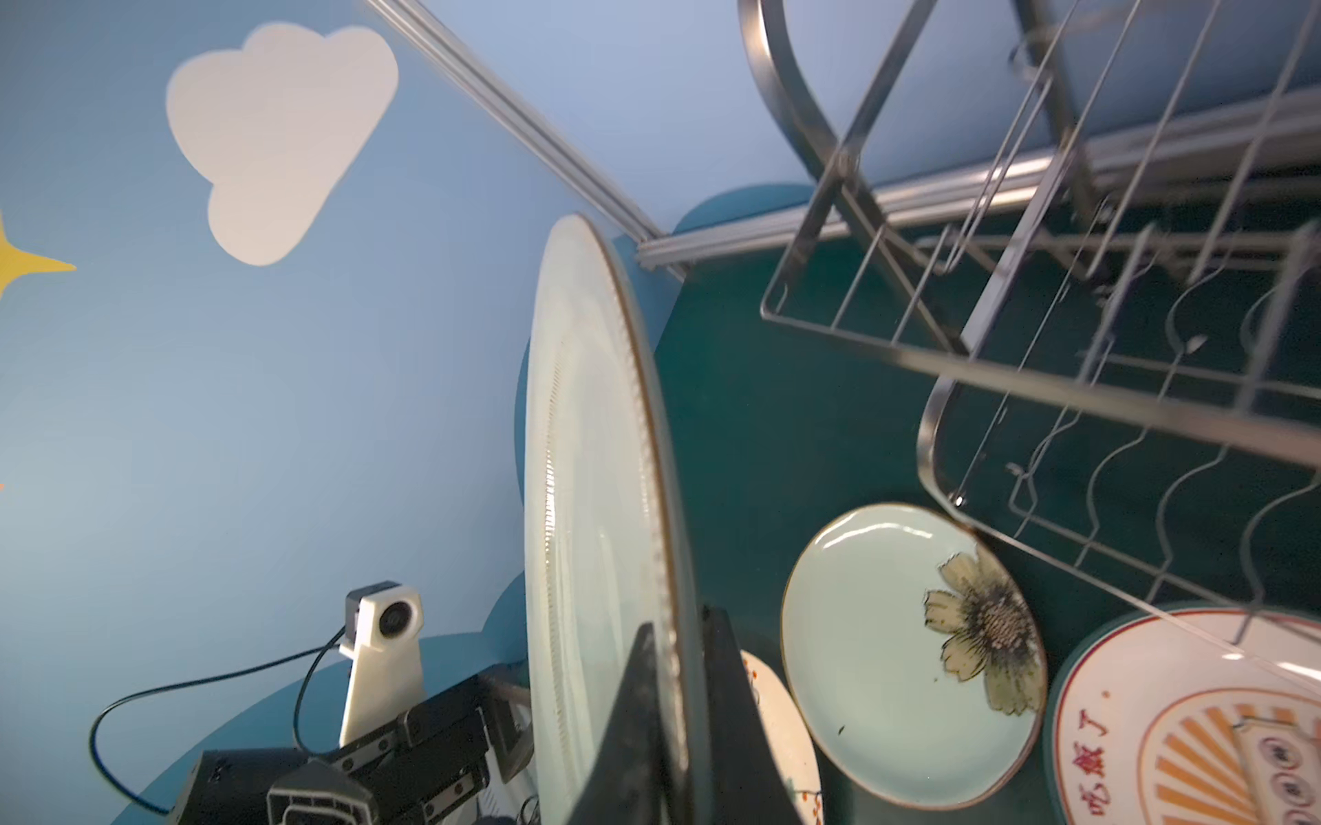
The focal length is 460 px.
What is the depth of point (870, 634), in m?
0.399
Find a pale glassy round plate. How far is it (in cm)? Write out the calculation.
Position in the image: (915, 663)
Endpoints: (801, 712), (1023, 602)
Size in pixels = sqrt((1023 - 801)**2 + (712 - 602)**2) = 248 px
True size ~ 19.4 cm
Distance from the camera = focal length * true size / size in pixels = 460 * 19.4 / 248 = 36.0 cm
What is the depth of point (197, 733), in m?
0.554
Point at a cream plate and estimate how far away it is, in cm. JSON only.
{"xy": [1180, 731], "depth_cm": 26.8}
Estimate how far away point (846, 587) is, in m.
0.425
